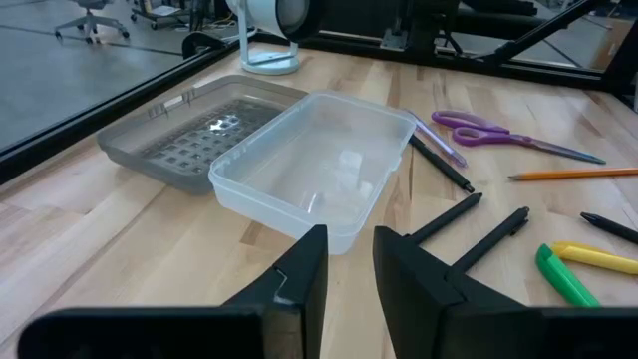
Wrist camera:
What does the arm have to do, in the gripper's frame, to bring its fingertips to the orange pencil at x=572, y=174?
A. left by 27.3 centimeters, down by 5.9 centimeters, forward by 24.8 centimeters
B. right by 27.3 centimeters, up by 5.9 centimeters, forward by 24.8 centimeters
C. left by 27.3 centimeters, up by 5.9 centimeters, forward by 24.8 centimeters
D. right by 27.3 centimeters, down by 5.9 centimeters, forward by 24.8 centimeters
D

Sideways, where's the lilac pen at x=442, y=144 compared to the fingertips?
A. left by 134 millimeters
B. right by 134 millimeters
B

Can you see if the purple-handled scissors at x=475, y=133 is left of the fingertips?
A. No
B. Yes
A

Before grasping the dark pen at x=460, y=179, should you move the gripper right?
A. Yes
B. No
A

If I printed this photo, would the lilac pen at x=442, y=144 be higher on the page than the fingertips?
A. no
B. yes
B

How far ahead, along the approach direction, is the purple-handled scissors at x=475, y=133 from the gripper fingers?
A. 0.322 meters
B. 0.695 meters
A

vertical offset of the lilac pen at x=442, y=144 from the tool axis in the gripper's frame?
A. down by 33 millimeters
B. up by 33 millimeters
A

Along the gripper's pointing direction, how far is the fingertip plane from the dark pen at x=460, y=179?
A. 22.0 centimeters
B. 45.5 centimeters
A

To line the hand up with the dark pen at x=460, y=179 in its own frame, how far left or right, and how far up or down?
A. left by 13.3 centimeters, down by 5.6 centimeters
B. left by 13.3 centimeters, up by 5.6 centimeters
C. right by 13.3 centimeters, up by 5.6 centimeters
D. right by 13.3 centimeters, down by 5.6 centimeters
D

